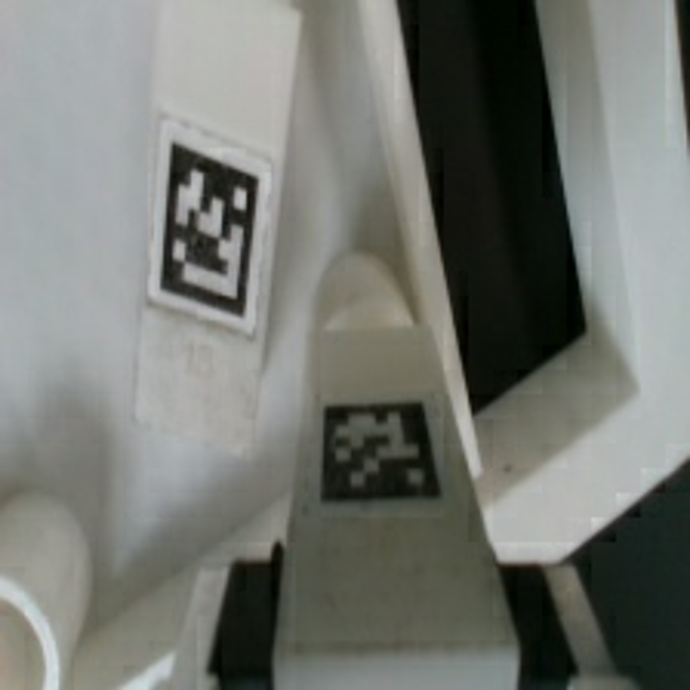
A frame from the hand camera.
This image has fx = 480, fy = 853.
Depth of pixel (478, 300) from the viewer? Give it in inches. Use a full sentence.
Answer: From where the picture was taken, pixel (478, 300) is about 6.3 inches away.
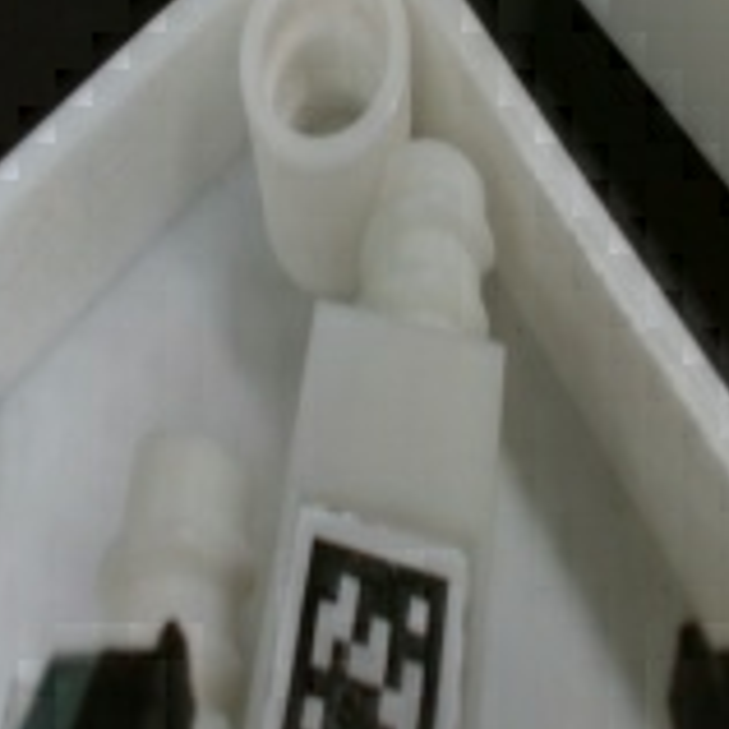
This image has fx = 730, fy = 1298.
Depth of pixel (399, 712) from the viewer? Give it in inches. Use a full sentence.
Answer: From where the picture was taken, pixel (399, 712) is about 3.8 inches away.
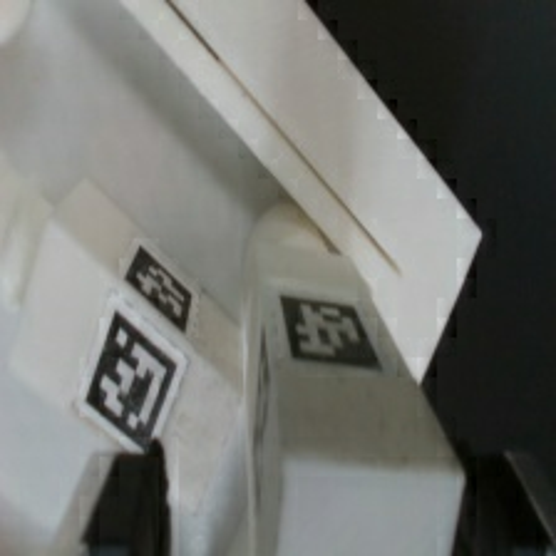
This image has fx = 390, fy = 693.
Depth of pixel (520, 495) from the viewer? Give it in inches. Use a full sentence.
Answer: From where the picture was taken, pixel (520, 495) is about 2.9 inches away.
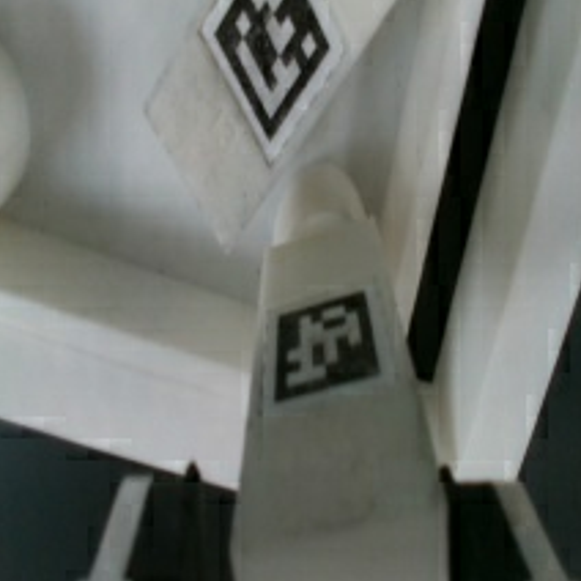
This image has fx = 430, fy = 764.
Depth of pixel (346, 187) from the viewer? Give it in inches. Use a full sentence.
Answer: From where the picture was taken, pixel (346, 187) is about 5.4 inches away.
